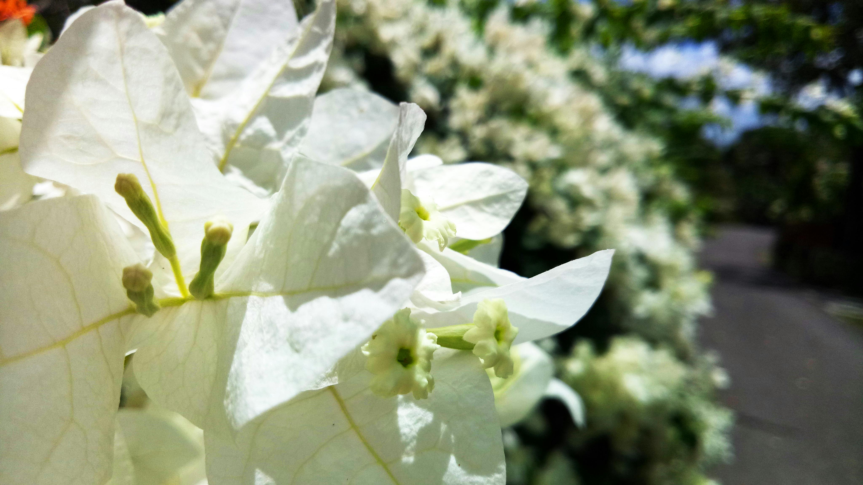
The small white tubular flower at column 401, row 357 — how wide is it in reality?
The estimated width of the small white tubular flower at column 401, row 357 is 0.011 m.

Depth reading at the green calyx tube at column 145, row 212?
Measured from the camera, the green calyx tube at column 145, row 212 is 0.074 m away.

